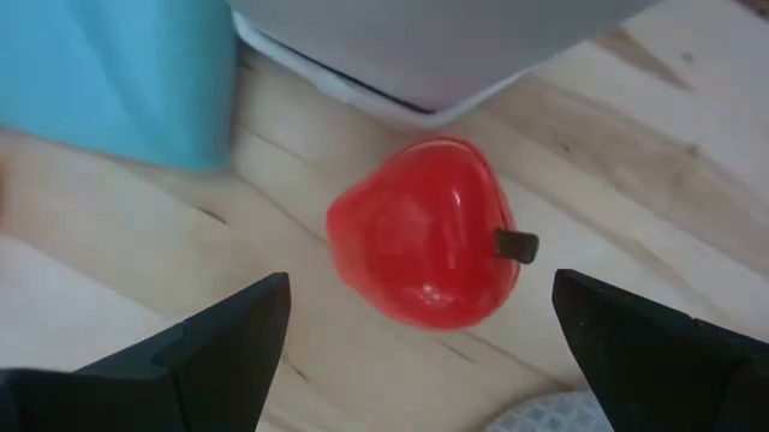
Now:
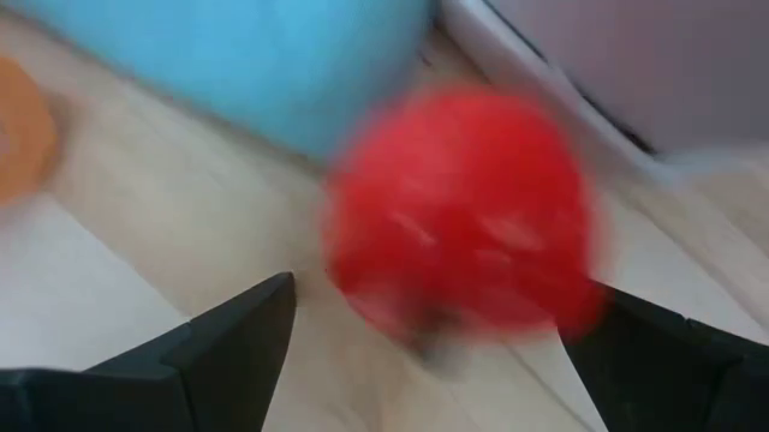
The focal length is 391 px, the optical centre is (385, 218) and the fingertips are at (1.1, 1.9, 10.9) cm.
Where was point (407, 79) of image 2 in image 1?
[236, 88]
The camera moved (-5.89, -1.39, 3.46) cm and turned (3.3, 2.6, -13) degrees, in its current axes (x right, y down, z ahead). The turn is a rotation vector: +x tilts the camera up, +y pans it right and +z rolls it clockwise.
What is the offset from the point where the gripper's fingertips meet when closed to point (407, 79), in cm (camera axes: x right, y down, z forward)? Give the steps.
Same point in image 1: (236, 88)
Lens distortion: small
Without the rotation = (236, 88) rotated by (-3.3, -2.6, 13) degrees = (249, 79)
Shift in x = 249 − 407 = -158 px
Pixels from centre = 249 − 385 = -136 px
Depth = (focal length × move right − pixels from centre × move ahead) / shift = (391 × (-5.89) − (-136) × 3.46) / (-158) = (-2302.99 − (-470.56)) / (-158) = -1832.43 / (-158) = 11.6 cm
Right of the camera = (x − centre x) × depth / focal length = (407 − 385) × 11.6 / 391 = 0.7 cm
Down from the camera = (y − centre y) × depth / focal length = (79 − 218) × 11.6 / 391 = -4.1 cm
From the fingertips = (right, down, depth) − fingertips = (0.7, -4.1, 11.6) − (1.1, 1.9, 10.9) = (-0.4, -6.0, 0.7) cm
Is that point where the fingertips would close? no
